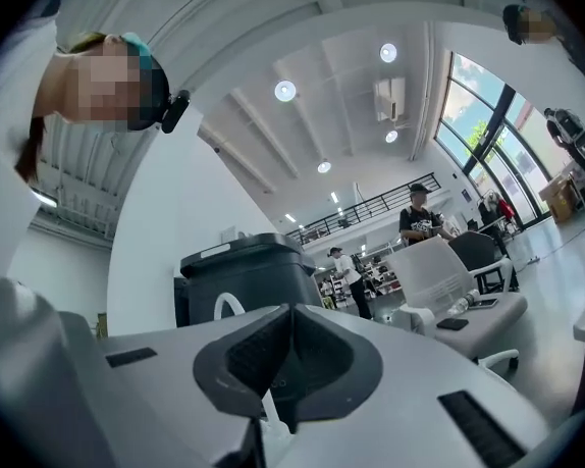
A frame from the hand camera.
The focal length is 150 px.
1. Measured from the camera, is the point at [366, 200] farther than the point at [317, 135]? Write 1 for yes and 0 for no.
1
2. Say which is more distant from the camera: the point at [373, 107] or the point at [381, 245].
the point at [381, 245]
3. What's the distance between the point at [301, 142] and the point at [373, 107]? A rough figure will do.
roughly 2.6 metres
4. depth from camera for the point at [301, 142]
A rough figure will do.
roughly 4.7 metres
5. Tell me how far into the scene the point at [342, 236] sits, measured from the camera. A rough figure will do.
roughly 5.5 metres
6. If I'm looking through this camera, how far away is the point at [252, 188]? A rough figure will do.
roughly 6.0 metres
